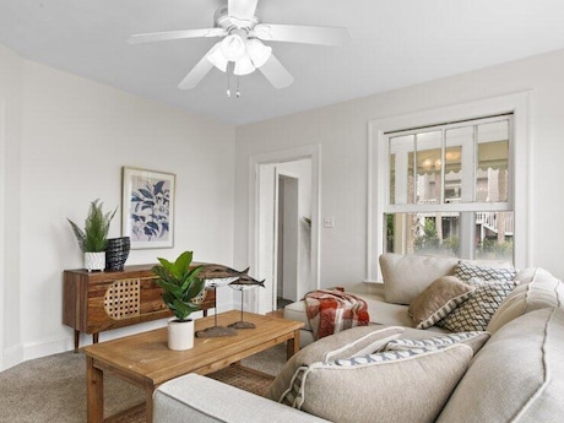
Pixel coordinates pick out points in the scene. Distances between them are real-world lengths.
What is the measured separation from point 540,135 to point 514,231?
0.73 metres

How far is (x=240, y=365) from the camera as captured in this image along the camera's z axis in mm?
2587

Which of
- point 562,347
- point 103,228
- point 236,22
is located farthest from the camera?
point 103,228

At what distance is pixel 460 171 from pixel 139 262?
312 centimetres

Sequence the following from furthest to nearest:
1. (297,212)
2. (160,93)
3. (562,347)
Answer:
(297,212) → (160,93) → (562,347)

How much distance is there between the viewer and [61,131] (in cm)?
313

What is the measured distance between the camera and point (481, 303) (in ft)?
7.42

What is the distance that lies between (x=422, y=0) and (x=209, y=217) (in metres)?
3.08

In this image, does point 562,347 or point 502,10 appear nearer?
point 562,347

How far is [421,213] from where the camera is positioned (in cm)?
367

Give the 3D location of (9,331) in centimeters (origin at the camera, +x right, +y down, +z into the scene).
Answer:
(-207, 91, 264)

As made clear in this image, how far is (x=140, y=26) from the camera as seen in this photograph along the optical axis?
2.48m

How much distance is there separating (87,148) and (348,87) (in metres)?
2.48

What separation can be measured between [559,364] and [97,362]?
169 centimetres

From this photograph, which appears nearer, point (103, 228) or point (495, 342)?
point (495, 342)

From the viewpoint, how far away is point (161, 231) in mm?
3936

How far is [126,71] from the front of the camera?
319cm

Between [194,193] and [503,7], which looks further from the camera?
[194,193]

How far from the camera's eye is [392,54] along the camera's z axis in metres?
3.04

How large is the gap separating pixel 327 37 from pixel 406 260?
6.27 feet

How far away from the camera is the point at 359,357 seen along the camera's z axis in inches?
33.3

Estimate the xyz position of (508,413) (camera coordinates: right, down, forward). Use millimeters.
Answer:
(368, 333, 647)

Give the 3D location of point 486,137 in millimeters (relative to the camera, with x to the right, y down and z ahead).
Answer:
(1678, -603, 3378)
